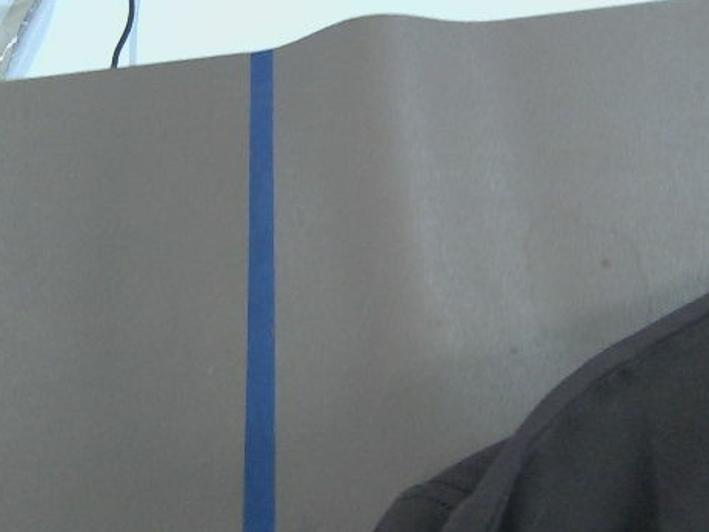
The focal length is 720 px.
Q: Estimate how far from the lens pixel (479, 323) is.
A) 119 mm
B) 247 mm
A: B
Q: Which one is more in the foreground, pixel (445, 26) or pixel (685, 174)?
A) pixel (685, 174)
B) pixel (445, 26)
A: A
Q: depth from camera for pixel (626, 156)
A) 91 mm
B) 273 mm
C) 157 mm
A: B
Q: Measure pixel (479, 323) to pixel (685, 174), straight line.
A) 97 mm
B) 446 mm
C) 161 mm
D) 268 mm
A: A
